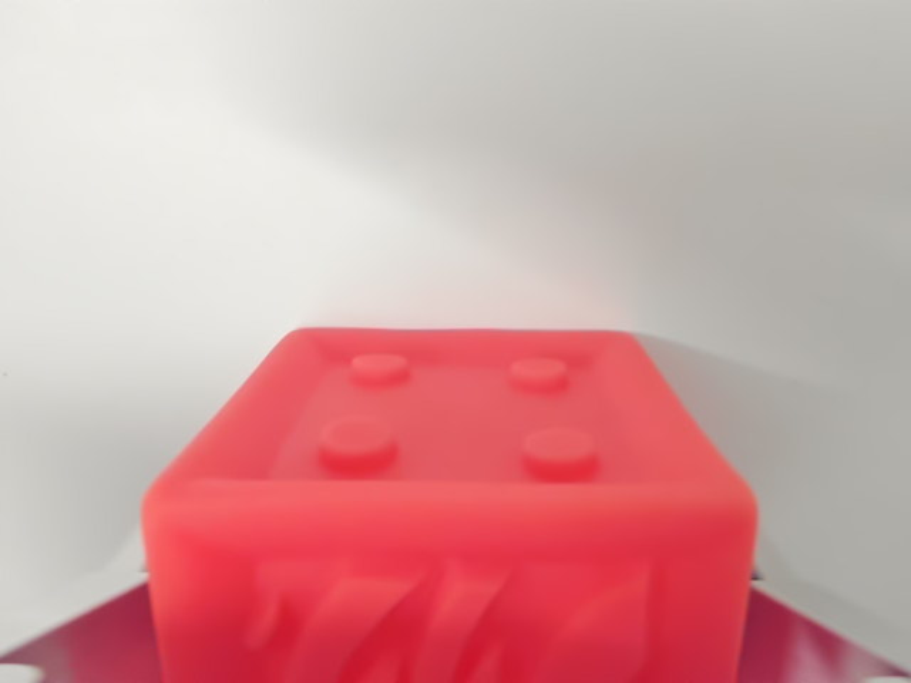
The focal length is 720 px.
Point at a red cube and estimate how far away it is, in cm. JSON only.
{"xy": [466, 505], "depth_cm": 6.9}
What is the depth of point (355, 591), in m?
0.071
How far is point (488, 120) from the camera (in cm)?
10.1
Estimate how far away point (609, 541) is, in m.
0.070
